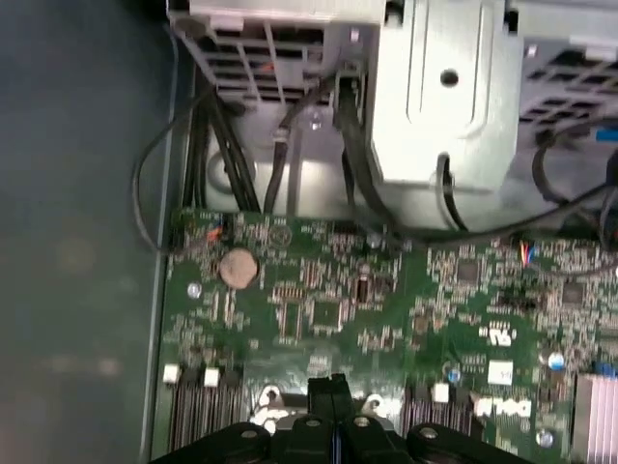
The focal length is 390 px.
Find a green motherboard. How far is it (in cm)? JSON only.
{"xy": [284, 302], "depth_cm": 20.7}
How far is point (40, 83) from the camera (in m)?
0.11
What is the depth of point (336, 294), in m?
0.21
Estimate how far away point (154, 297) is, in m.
0.20
